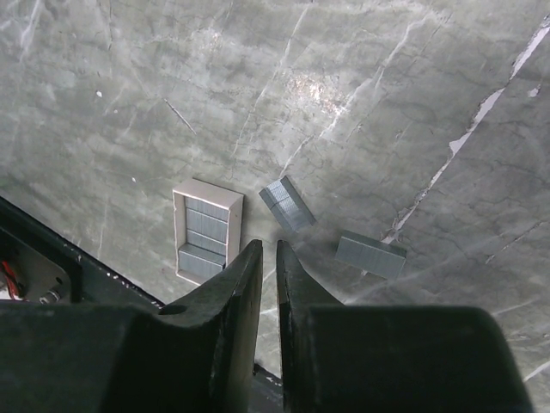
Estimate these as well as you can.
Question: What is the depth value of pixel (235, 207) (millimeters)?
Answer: about 151 millimeters

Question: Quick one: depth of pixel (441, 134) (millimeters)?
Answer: about 113 millimeters

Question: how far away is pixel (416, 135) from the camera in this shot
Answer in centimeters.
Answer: about 11.6 centimeters

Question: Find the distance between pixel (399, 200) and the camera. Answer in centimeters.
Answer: about 12.8 centimeters

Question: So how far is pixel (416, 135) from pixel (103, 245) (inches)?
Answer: about 7.7 inches

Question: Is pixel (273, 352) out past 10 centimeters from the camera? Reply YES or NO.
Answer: YES

